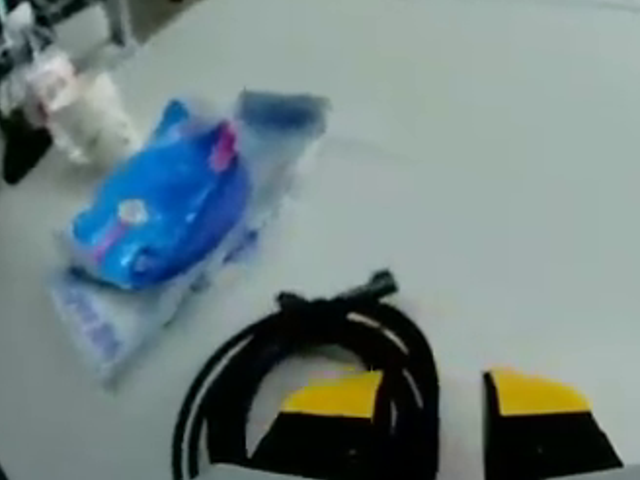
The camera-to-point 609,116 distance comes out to 7.9 inches.
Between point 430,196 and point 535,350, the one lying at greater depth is point 430,196.
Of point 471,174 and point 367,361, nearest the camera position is point 367,361.
